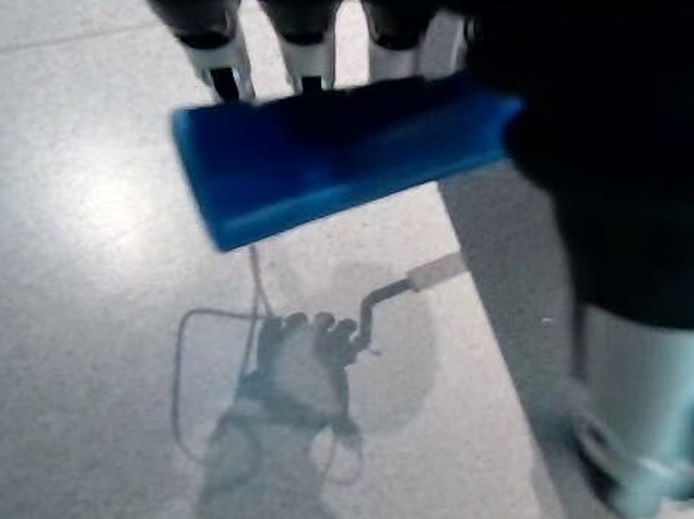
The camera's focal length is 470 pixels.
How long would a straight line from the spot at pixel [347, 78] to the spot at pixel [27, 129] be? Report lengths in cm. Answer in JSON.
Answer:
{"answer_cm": 28.6}
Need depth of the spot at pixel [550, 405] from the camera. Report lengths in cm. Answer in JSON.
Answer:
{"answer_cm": 47.6}
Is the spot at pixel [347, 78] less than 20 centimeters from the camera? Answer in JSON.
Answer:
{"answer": false}
